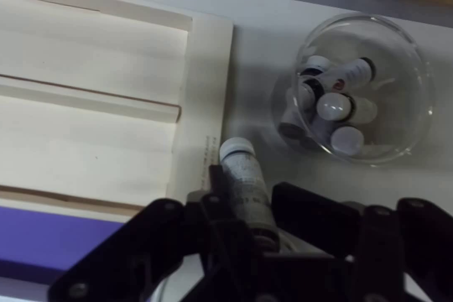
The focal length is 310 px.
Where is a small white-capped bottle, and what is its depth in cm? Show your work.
Pixel: (347, 136)
Edge pixels: (347, 126), (347, 155)
Apparent span = 155 - 126 = 29 px
Physical span: about 2.4 cm
Depth = focal length * physical span / apparent span = 310 * 2.4 / 29 = 25.7 cm
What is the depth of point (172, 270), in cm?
12.1
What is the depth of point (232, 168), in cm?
17.1
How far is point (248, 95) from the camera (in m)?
0.297
